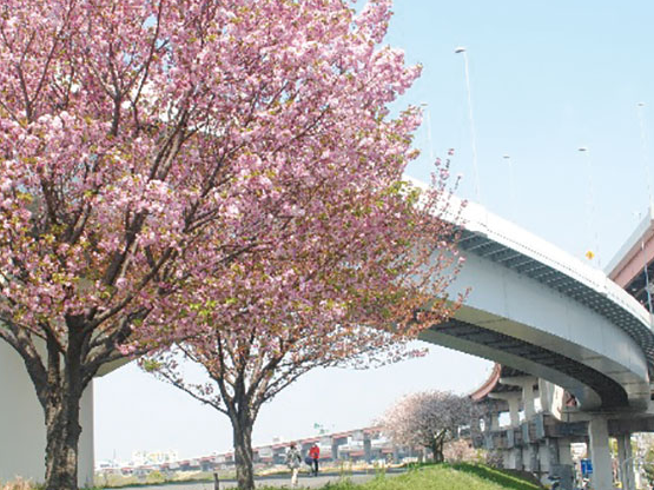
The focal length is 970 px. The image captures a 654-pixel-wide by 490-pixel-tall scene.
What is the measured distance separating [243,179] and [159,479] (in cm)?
3715

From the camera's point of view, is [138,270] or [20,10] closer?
[20,10]

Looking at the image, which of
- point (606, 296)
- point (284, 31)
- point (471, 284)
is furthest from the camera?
point (606, 296)

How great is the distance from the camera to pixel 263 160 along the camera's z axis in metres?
13.7

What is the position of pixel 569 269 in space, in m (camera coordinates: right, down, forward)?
(9.64, 0.95, 39.39)

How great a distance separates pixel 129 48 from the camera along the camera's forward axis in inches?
559

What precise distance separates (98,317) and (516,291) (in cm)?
2644

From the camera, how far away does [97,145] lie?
1312 centimetres

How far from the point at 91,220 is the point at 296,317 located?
372cm

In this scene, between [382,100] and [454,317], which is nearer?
[382,100]

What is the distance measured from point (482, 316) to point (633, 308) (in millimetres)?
15037

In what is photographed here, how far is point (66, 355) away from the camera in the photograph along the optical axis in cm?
1540

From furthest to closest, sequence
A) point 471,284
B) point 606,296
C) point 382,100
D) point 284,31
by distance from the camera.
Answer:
1. point 606,296
2. point 471,284
3. point 382,100
4. point 284,31

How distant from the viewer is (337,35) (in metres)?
13.8

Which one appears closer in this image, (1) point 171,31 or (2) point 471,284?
(1) point 171,31

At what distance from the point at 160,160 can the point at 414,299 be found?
39.2ft

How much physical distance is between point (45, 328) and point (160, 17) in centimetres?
490

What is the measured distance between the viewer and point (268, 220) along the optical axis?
48.4 ft

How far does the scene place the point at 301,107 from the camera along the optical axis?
13978mm

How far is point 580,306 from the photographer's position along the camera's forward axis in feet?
152

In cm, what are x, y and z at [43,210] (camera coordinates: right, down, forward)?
(-449, -55, 1518)

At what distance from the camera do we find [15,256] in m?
13.1

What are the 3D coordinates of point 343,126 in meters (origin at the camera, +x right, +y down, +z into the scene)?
(0.24, -1.77, 14.50)
